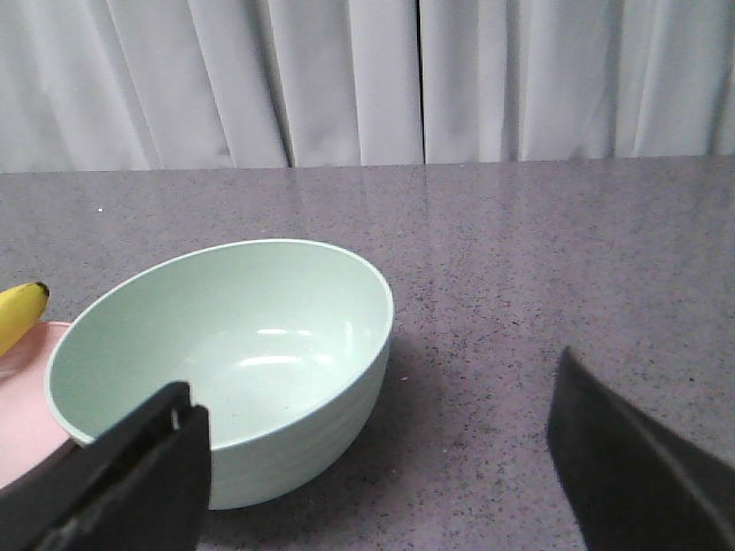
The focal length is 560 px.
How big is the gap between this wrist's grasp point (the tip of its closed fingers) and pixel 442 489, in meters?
0.24

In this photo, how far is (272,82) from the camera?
2.557 feet

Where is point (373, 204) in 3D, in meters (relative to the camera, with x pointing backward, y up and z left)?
(-0.686, 0.070, -0.012)

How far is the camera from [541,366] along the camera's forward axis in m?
0.41

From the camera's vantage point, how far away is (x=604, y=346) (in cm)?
42.8

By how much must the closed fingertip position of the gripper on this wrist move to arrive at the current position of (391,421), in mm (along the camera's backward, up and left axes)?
(-267, -76, -15)

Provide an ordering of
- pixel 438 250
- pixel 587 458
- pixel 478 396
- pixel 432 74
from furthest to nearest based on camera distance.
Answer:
1. pixel 432 74
2. pixel 438 250
3. pixel 478 396
4. pixel 587 458

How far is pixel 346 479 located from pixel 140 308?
7.13 inches

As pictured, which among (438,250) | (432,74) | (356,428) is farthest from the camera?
(432,74)

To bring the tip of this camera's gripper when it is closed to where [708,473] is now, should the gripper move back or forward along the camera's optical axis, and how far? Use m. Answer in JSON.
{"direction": "back", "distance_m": 0.041}

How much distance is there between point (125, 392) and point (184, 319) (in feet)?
0.21

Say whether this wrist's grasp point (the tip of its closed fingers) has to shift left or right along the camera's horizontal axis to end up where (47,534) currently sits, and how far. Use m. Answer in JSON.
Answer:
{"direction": "left", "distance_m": 0.040}

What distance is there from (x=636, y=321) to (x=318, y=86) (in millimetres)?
505

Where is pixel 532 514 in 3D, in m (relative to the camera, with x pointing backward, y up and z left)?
(-0.316, -0.140, -0.093)

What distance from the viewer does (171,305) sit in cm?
40.8

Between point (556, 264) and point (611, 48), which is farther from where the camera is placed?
point (611, 48)

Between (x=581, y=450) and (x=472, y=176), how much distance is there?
25.81 inches

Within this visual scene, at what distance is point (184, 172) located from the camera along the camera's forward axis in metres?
0.85

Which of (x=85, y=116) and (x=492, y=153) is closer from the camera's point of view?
(x=492, y=153)

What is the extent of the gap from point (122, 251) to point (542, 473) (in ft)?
1.66

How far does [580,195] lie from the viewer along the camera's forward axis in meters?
0.65

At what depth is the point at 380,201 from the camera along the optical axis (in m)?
0.69

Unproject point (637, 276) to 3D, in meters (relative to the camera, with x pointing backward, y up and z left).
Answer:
(-0.502, -0.012, -0.241)

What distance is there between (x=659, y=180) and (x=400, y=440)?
0.48 metres

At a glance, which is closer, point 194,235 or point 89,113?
point 194,235

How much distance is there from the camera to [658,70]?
2.188ft

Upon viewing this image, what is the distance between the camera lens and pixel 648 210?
23.79 inches
